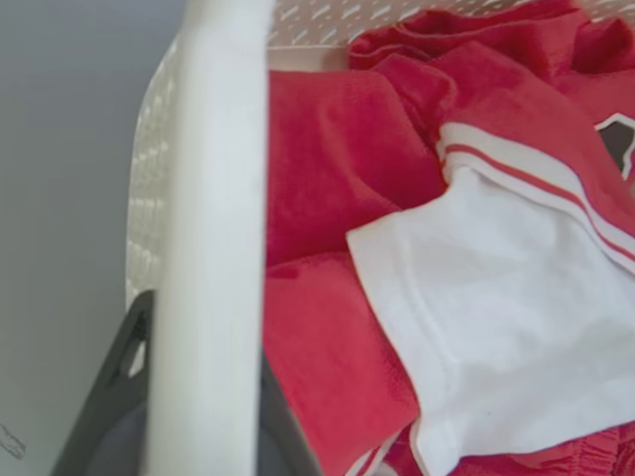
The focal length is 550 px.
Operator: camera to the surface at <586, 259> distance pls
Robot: 0.184 m
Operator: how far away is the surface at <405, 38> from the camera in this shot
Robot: 0.215 m
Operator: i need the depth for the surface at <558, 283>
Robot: 0.183 m
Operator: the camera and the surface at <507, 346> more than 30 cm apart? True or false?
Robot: False
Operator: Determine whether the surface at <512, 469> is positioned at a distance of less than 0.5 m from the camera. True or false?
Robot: True
